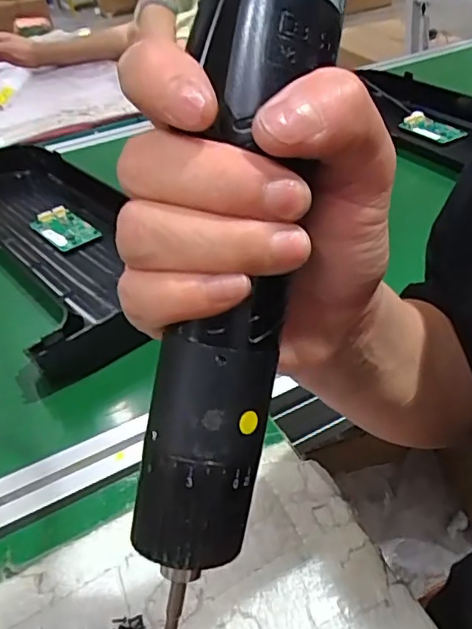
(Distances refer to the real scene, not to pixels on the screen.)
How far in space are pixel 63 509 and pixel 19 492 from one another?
0.128ft

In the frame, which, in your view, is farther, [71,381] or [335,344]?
[71,381]

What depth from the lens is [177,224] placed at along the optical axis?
0.142 meters

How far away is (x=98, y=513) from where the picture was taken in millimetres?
374

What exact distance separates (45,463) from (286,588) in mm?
199

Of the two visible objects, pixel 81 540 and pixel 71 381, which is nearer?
pixel 81 540

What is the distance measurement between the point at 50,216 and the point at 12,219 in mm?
52

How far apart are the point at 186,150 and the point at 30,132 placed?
36.26 inches

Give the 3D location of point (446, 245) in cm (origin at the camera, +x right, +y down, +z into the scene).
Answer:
(10.9, -3.6, 27.8)

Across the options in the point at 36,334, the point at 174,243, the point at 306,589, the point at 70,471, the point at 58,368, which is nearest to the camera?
the point at 174,243

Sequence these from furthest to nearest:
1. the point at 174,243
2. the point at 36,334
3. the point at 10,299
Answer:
the point at 10,299, the point at 36,334, the point at 174,243

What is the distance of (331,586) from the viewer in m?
0.303

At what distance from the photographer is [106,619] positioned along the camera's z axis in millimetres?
314

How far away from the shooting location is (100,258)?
0.621 metres

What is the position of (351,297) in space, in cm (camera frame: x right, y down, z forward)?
(3.9, -0.6, 18.4)

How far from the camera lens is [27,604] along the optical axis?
32.8cm

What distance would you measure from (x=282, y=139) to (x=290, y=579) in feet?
0.837

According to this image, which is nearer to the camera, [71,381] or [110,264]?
[71,381]

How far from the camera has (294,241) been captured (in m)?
0.146

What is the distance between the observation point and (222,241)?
0.139 m

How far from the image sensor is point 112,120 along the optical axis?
980 mm

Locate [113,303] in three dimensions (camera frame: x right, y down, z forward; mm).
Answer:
(-115, -12, 549)

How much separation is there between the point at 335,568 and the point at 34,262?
455mm
